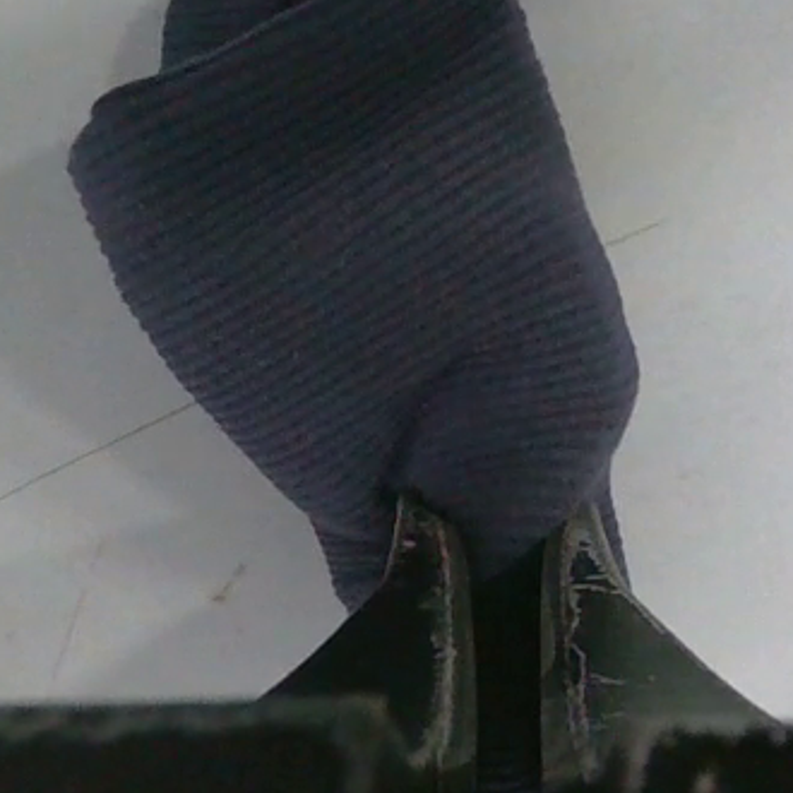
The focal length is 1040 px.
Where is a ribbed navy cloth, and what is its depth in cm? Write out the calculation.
Position in the image: (330, 188)
Edges: (153, 339), (580, 192)
Span in the image = √((580 - 153)² + (339 - 192)²) = 452 px
Physical span ≈ 5.7 cm
Distance from the camera = focal length · physical span / span in the image = 1040 · 5.7 / 452 = 13.1 cm
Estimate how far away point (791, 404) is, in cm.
17.5
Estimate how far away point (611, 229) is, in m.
0.168
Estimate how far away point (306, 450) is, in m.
0.132
